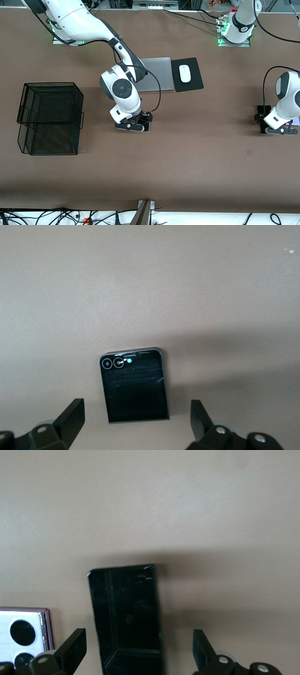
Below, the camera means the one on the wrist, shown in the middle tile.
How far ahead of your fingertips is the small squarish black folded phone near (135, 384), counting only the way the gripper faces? 47 millimeters
